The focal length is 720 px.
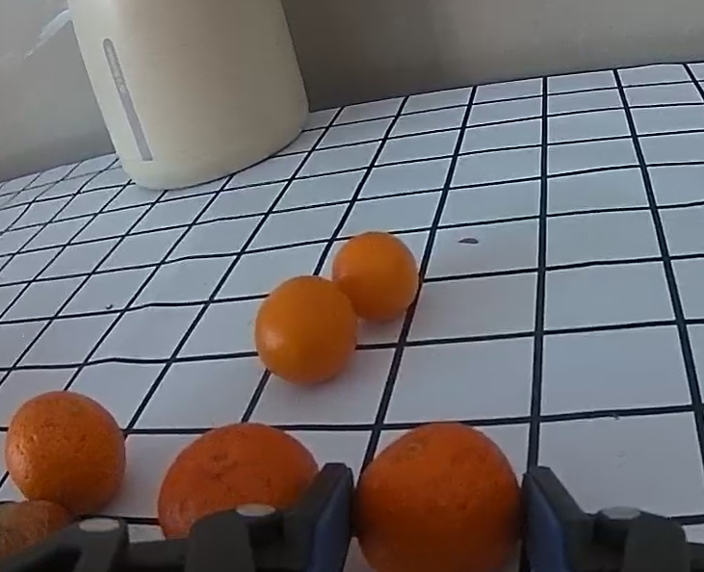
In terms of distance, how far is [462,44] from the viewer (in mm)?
490

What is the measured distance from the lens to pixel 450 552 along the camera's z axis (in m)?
0.124

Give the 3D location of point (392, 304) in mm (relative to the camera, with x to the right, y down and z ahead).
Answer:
(14, 6, 250)

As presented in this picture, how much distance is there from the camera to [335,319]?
0.231 meters

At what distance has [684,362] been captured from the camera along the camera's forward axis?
0.201 metres

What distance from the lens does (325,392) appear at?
0.781ft

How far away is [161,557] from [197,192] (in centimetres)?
36.1

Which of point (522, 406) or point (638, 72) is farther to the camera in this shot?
point (638, 72)

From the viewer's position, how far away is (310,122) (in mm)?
489

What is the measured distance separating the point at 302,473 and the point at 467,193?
202mm

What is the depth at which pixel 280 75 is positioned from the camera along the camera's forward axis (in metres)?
0.440

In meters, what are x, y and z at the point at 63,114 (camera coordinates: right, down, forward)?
(-0.266, -0.156, 0.607)

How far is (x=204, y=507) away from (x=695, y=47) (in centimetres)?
44.9

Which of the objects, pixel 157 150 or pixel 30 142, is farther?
pixel 30 142

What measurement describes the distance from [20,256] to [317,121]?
0.219 meters

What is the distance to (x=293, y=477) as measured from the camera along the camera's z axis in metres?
0.164

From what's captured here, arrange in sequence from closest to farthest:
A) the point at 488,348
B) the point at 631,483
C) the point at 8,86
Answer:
the point at 631,483 < the point at 488,348 < the point at 8,86

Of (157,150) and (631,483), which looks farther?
(157,150)

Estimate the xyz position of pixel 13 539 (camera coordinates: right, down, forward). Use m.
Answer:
(-0.092, 0.065, 0.168)

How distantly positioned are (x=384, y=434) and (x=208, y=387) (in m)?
0.078

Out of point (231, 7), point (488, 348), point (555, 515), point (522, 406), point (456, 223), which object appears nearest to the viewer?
point (555, 515)

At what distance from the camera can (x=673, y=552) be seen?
7.9 cm

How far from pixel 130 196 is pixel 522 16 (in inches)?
11.56
